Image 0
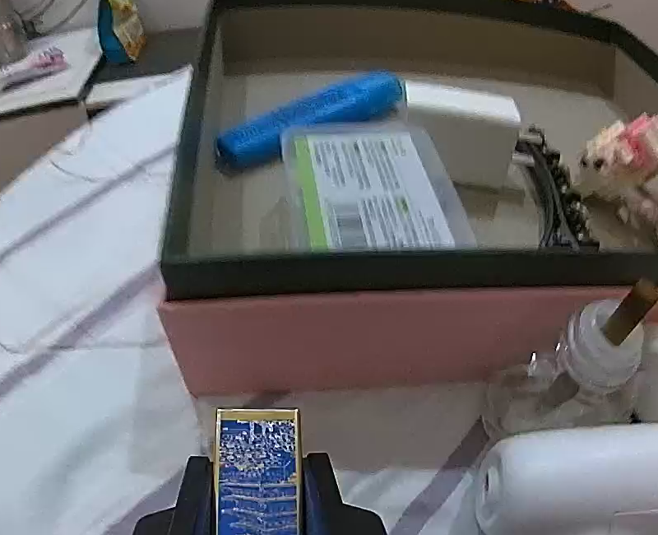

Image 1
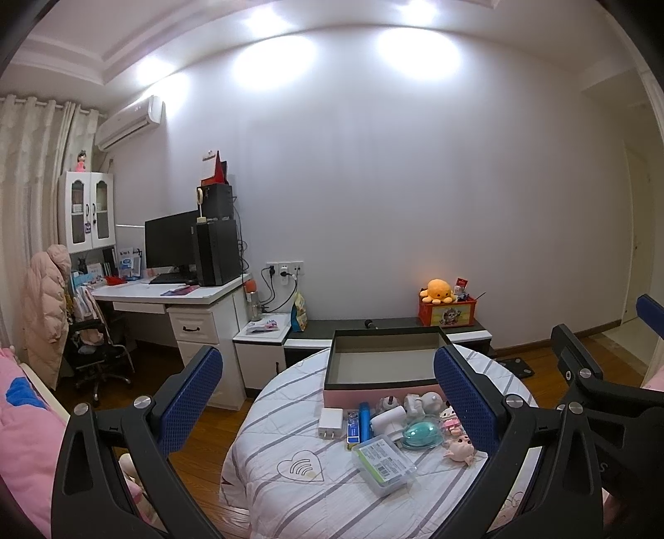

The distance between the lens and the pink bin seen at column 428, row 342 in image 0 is 140 mm.
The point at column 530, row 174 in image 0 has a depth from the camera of 235 mm.
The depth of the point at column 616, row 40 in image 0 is 296 mm.
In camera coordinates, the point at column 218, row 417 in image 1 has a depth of 1229 mm.
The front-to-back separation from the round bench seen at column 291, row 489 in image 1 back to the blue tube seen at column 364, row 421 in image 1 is 114 mm.
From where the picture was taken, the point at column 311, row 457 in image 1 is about 309 mm away.
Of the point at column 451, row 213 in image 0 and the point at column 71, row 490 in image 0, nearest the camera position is the point at column 71, row 490 in image 0.
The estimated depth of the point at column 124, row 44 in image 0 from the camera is 986 mm.
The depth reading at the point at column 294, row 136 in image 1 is 1454 mm.
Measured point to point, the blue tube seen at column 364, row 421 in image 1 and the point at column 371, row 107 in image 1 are 1652 mm apart.
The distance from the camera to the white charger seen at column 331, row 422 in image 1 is 368 mm.
